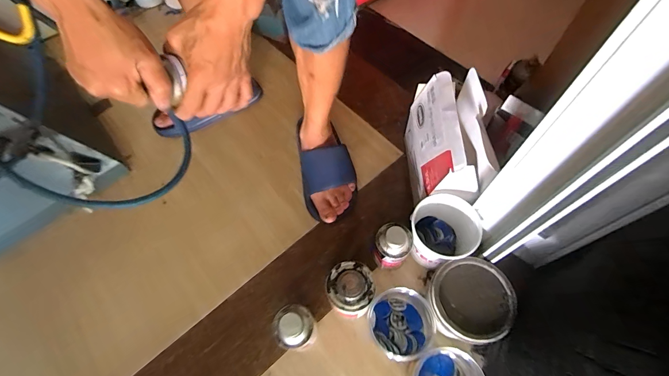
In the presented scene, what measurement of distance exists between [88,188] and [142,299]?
10.91 inches

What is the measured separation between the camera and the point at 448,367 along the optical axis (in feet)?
1.812

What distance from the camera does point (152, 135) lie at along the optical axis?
84.5cm

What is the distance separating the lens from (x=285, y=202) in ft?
2.394

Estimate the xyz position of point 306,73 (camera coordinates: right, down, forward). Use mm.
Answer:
(-49, -198, 557)

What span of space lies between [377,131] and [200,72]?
0.505m

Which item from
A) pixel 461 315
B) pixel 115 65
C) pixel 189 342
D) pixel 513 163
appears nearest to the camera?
pixel 115 65

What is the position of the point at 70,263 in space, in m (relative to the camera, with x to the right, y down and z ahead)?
(-0.569, 0.163, 0.694)

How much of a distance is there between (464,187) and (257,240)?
1.404 feet

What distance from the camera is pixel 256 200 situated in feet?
2.415

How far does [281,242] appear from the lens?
687mm

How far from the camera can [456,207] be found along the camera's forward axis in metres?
0.578

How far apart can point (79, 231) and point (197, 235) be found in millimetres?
277

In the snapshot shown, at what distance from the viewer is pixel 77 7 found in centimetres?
32.2

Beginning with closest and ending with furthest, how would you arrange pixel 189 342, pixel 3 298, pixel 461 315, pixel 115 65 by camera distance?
pixel 115 65 < pixel 461 315 < pixel 189 342 < pixel 3 298

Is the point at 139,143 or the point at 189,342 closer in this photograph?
the point at 189,342

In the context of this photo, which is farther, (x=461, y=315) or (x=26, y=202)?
(x=26, y=202)

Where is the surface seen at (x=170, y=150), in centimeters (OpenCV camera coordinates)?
(-43.0, -9.9, 84.5)

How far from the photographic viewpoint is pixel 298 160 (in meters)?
0.791

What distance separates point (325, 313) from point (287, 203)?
0.253 meters

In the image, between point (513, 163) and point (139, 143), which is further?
point (139, 143)

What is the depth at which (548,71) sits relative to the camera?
600 mm

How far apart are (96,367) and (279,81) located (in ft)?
2.451
